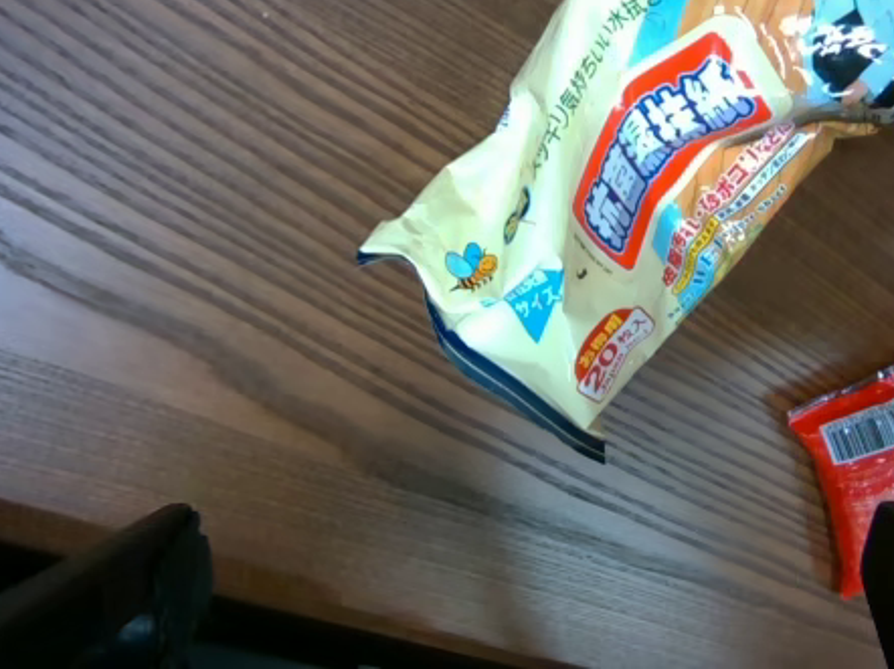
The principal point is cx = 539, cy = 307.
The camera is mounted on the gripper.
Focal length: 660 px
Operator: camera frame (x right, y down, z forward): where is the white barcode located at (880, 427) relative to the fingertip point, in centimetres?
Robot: (17.0, 2.5, 22.6)
